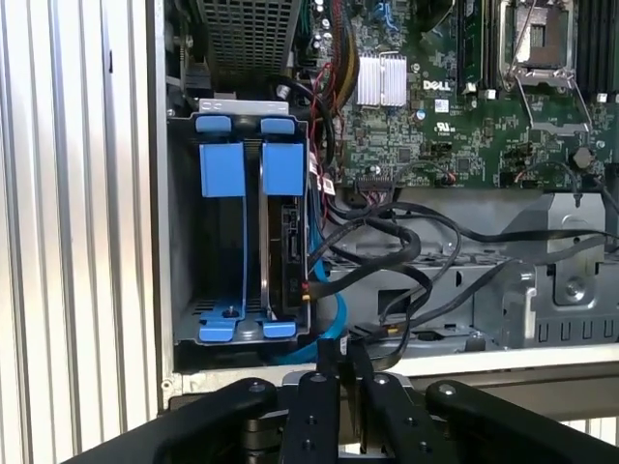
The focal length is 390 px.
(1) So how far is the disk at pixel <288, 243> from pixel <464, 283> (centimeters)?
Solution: 14.6 centimetres
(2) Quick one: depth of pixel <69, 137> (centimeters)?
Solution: 32.0 centimetres
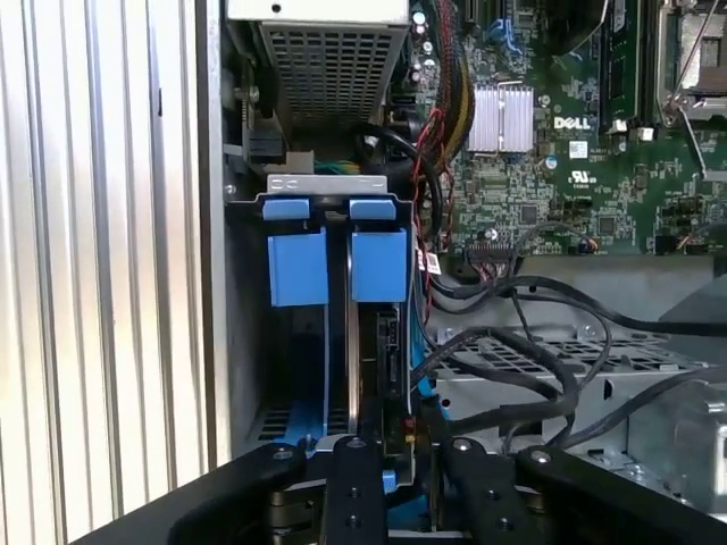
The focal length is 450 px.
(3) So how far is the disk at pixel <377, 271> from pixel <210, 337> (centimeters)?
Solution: 6.4 centimetres
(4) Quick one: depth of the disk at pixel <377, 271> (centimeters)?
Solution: 16.8 centimetres
